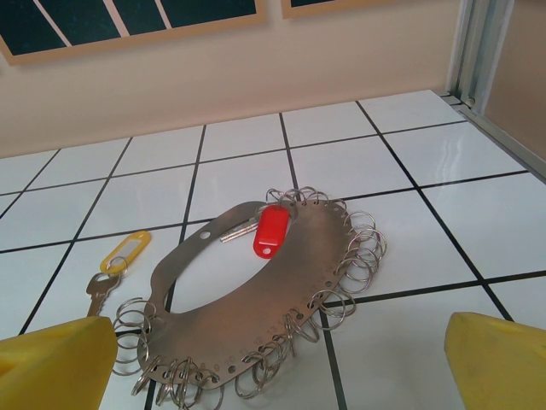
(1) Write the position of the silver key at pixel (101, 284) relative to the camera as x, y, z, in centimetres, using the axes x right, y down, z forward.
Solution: (-12.7, 5.6, 24.7)
